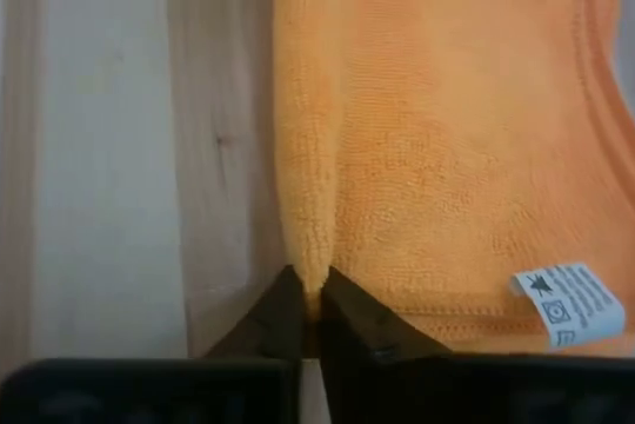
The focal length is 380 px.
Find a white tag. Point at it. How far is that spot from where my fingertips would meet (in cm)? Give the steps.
Where the fingertips would meet: at (302, 279), depth: about 10.9 cm
White tag: at (565, 302), depth: about 11.2 cm
Forward = object depth - fingertip depth = 11.2 - 10.9 = 0.3 cm
Right of the fingertips: about 7.8 cm
Down from the fingertips: about 0.8 cm
Total distance = sqrt(forward^2 + right^2 + down^2) = sqrt(0.3^2 + 7.8^2 + 0.8^2) = 7.8 cm
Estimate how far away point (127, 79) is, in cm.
10.0
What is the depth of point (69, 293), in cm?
8.6
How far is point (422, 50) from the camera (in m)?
0.128
